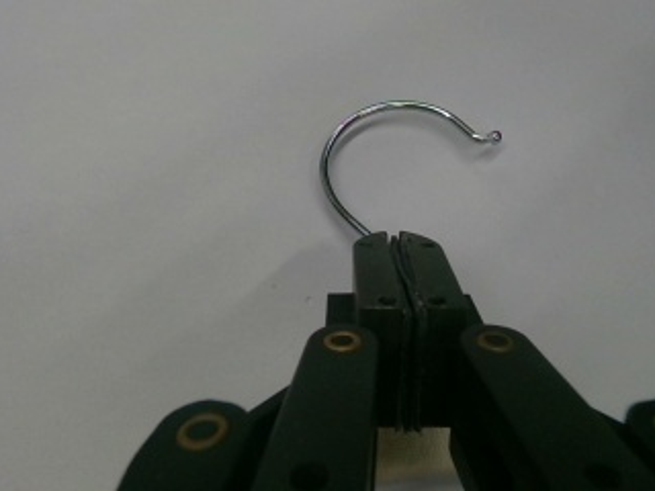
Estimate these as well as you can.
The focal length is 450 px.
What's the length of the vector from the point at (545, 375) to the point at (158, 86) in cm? They're about 13.7 cm apart.
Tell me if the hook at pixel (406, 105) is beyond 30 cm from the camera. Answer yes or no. No
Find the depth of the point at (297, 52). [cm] Roughly 14.9 cm.
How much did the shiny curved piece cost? The photo can't tell me its price.
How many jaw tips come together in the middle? Two jaw tips come together.
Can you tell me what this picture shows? A dark gripper with its jaws closed is at the base of a shiny, curved metal hook, against a plain pale surface.
